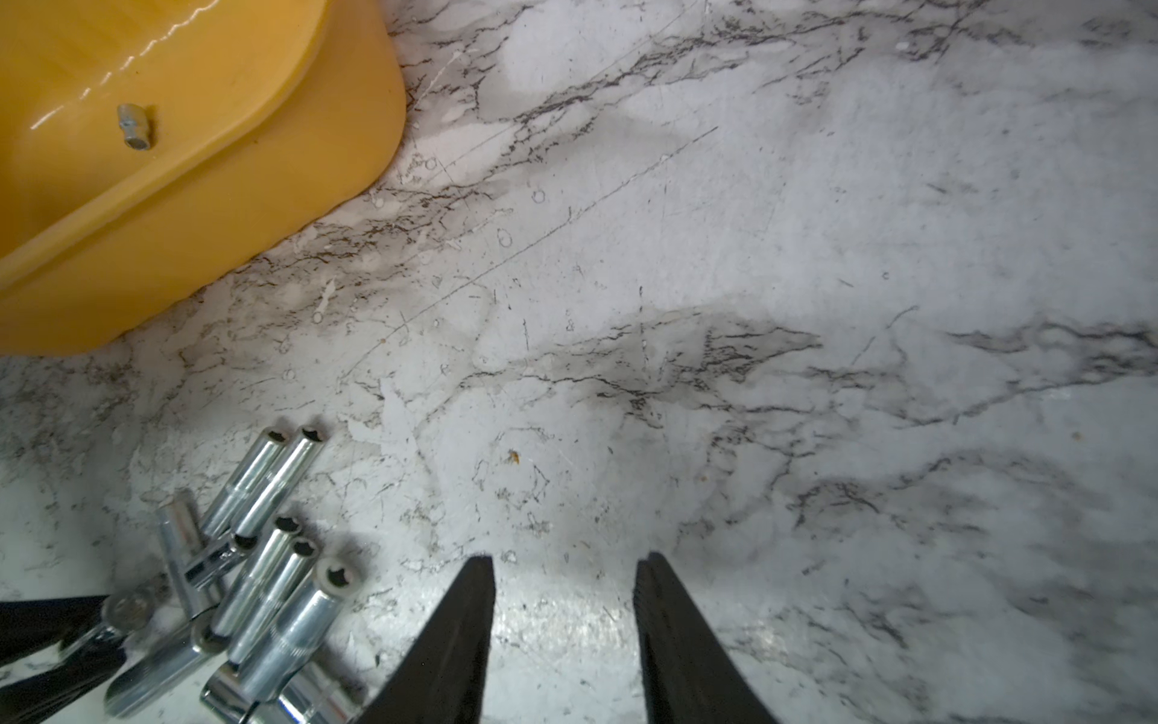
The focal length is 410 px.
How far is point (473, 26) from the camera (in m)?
0.189
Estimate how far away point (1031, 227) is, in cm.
13.9
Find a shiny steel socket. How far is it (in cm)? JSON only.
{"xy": [243, 484], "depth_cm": 17.1}
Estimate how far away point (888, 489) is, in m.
0.136
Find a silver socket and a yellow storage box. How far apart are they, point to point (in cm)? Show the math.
Silver socket: at (307, 614), depth ≈ 15.1 cm
Yellow storage box: at (263, 92), depth ≈ 12.2 cm
Gap across the image ≈ 16.4 cm
Depth gap = 15.1 - 12.2 = 2.9 cm
Straight-line distance = sqrt(gap across the image^2 + depth gap^2) = sqrt(16.4^2 + 2.9^2) = 16.7 cm
